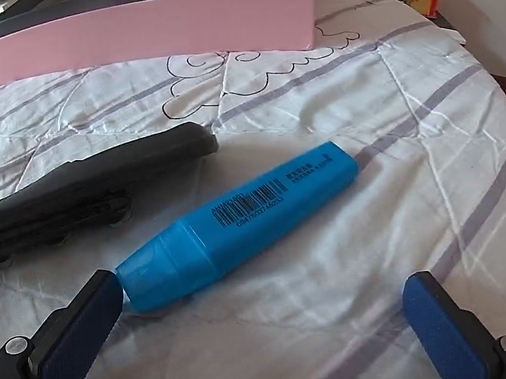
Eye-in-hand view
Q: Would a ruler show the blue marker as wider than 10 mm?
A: Yes.
